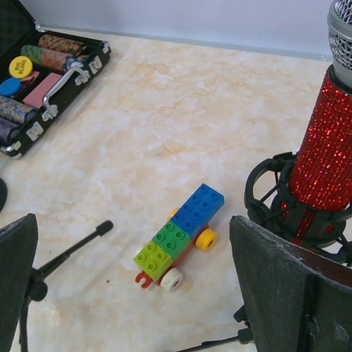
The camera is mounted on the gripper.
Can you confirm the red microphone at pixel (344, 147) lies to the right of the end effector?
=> Yes
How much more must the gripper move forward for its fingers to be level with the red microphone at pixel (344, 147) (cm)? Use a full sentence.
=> Depth-wise, along the approach, the red microphone at pixel (344, 147) lies in front of the fingers by 3.6 centimeters.
